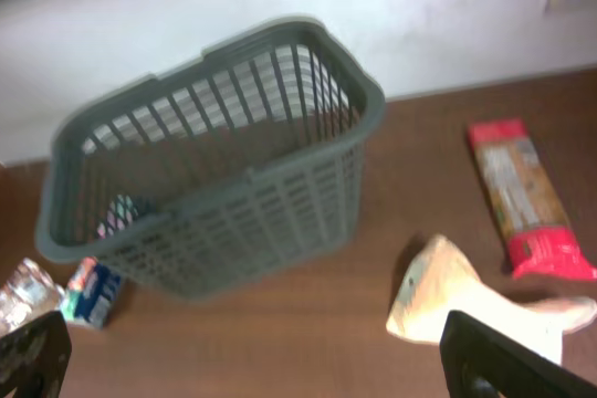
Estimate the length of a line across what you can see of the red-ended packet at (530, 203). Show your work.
Actual size ≈ 9.1 cm
Edge pixels: (498, 221), (554, 191)
Size in the image = √((554 - 498)² + (221 - 191)²) = 64 px
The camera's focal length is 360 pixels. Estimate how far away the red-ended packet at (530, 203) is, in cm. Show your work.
Depth = focal length × actual size / size in the image = 360 × 9.1 / 64 = 51.2 cm
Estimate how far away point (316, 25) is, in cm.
52.1
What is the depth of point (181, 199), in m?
0.746
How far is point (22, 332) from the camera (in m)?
0.077
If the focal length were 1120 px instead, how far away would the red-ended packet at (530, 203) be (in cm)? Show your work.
Depth = focal length × actual size / size in the image = 1120 × 9.1 / 64 = 159.2 cm
